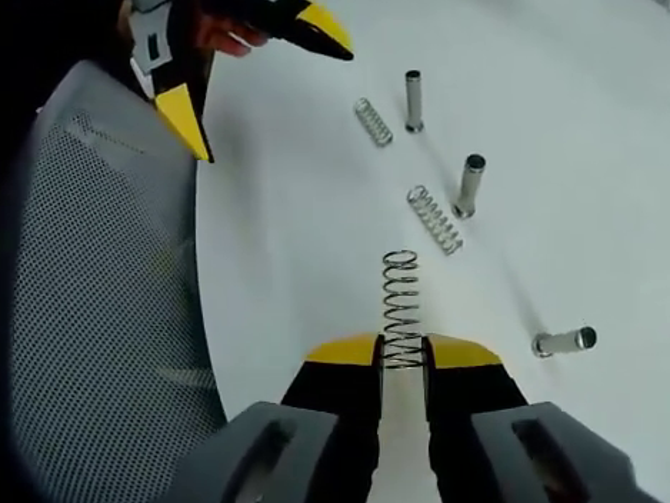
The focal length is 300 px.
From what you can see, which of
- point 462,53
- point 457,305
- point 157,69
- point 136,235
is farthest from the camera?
point 462,53

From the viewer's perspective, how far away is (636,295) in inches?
5.53

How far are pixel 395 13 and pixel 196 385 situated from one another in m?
0.521

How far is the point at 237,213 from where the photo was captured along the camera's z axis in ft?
0.814

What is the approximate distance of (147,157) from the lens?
0.826 feet

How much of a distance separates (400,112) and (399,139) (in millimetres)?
36

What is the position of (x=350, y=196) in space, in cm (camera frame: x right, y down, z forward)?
(1.2, -4.2, 23.0)

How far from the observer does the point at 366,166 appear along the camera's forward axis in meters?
0.239

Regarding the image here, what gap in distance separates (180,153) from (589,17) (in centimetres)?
71.3

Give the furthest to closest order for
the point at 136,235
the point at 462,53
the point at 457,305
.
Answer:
1. the point at 462,53
2. the point at 136,235
3. the point at 457,305

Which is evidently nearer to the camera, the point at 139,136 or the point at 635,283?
the point at 635,283

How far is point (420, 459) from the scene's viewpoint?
0.477 ft

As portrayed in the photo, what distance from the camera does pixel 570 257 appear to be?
169mm

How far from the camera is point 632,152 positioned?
183 millimetres

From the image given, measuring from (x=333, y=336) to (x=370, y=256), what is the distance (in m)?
0.060

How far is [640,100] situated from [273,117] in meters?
0.475

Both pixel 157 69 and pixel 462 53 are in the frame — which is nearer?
pixel 157 69

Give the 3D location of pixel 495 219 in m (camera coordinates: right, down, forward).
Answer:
(0.114, -0.022, 0.195)

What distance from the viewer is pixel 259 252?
8.98 inches

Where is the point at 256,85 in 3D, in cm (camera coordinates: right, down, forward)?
(-10.6, -20.0, 32.7)

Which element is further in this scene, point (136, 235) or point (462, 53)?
point (462, 53)

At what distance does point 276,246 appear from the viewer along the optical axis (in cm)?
22.6

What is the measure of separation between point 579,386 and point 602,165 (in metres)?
0.200
